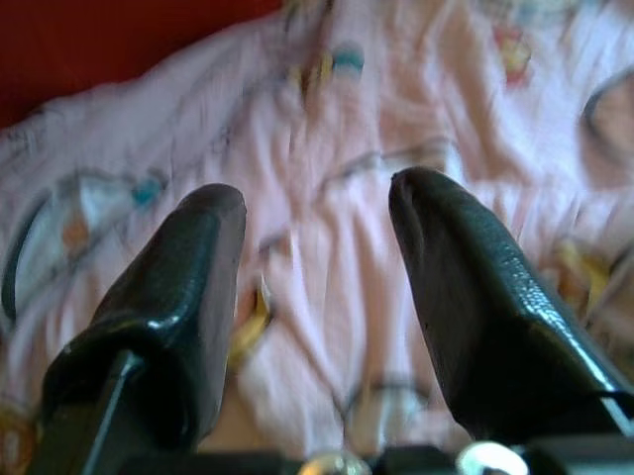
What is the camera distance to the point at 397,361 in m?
0.263

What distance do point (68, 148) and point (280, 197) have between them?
217 mm

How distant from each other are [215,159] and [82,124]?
0.460 ft

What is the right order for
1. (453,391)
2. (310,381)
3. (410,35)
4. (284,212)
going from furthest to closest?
(410,35)
(284,212)
(310,381)
(453,391)

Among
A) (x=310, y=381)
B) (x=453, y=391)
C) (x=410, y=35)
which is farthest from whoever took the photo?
(x=410, y=35)

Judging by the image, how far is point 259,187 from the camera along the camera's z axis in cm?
41.6

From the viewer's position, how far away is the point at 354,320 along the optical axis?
270mm

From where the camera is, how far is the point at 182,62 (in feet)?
1.619

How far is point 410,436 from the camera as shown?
9.99 inches

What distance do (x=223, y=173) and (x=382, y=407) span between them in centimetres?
28.8

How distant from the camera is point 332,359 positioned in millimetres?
258

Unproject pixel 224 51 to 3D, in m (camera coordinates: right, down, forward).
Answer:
(-0.120, -0.247, 0.531)

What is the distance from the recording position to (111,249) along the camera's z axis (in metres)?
0.383

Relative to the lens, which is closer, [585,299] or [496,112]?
[585,299]

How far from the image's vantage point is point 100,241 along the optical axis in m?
0.387

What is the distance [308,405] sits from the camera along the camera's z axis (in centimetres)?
24.6

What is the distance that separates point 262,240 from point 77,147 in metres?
0.211

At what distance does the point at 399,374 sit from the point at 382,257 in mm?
81

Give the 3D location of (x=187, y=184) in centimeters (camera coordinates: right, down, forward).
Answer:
(-13.5, -5.4, 42.5)

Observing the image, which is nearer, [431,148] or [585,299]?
[585,299]

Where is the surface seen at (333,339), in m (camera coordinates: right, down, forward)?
(0.013, 0.070, 0.263)

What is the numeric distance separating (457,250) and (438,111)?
0.433 meters

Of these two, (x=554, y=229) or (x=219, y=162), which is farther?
(x=219, y=162)
